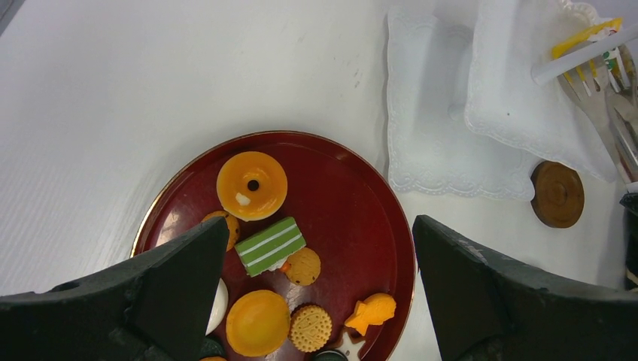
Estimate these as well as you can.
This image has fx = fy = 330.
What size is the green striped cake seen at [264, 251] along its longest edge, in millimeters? around 64 millimeters
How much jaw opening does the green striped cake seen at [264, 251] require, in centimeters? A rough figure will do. around 4 centimeters
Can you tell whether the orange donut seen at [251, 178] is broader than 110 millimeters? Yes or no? no
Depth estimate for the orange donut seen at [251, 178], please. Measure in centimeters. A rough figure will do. around 33 centimeters
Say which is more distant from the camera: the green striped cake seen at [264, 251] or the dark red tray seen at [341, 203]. the dark red tray
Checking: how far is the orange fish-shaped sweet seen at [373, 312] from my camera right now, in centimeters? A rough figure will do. around 37 centimeters
